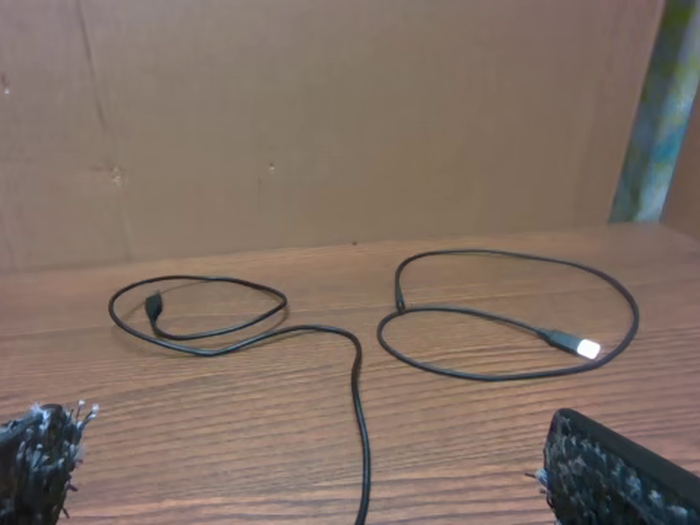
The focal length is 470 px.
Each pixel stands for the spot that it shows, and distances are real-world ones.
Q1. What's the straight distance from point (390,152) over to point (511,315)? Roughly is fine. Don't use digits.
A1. twenty-five centimetres

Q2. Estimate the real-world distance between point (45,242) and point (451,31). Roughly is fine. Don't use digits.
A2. fifty-six centimetres

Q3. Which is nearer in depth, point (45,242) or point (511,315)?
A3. point (511,315)

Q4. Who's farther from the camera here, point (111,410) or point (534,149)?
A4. point (534,149)

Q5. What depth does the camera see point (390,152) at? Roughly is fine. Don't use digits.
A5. sixty centimetres

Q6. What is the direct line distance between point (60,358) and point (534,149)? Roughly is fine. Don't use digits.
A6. sixty centimetres

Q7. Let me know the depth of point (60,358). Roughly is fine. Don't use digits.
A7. forty-two centimetres

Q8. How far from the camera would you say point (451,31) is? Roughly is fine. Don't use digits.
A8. fifty-five centimetres

